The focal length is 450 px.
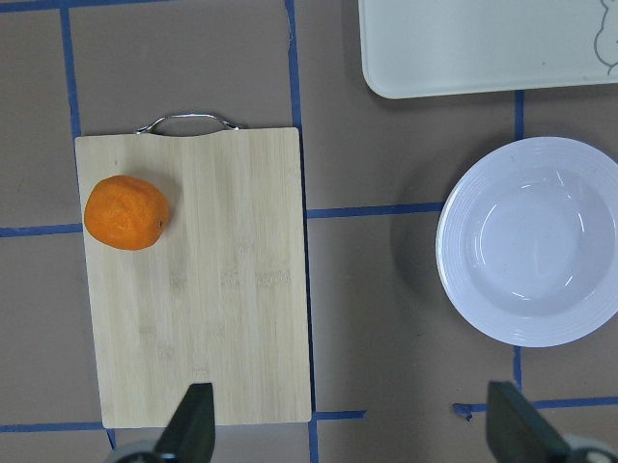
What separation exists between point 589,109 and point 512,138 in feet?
0.280

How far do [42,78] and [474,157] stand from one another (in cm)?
46.9

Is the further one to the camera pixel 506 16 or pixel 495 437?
pixel 506 16

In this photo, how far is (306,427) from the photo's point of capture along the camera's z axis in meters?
0.520

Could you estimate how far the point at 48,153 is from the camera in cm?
49.1

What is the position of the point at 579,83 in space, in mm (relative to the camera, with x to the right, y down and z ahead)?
(275, -154, 470)

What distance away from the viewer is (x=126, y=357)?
19.86 inches

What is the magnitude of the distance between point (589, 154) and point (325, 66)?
0.956ft

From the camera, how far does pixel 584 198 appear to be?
19.18 inches

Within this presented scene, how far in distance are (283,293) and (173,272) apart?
0.122 metres

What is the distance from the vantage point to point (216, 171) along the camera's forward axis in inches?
19.01

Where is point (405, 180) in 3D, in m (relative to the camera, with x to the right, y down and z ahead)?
(0.096, -0.054, 0.492)

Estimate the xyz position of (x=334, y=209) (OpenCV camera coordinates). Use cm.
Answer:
(1.9, -2.2, 49.6)

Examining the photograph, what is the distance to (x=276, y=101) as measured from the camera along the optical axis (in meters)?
0.478

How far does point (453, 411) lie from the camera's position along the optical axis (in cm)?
53.1

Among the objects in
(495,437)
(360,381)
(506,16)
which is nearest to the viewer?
(495,437)

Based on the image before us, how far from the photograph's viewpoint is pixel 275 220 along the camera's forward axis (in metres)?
0.487

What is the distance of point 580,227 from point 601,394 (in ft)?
0.666

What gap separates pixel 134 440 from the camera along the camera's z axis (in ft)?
1.709

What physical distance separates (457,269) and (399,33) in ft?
0.838

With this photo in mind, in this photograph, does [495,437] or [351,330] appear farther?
[351,330]

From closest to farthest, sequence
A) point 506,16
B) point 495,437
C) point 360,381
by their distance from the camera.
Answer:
1. point 495,437
2. point 506,16
3. point 360,381

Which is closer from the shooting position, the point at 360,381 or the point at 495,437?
the point at 495,437
